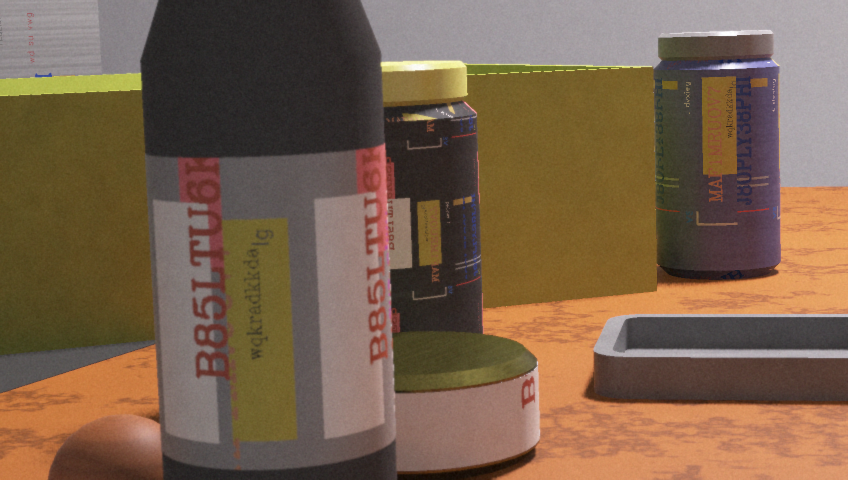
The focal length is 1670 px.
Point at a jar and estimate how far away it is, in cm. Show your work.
Pixel: (717, 155)
Edge pixels: (715, 32), (719, 279)
Span in pixels = sqrt((719 - 715)**2 + (279 - 32)**2) = 247 px
Real span ~ 13.6 cm
Distance from the camera = focal length * real span / span in pixels = 1670 * 13.6 / 247 = 92.0 cm
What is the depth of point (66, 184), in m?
0.78
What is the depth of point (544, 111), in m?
0.86
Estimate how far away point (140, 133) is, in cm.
78.5
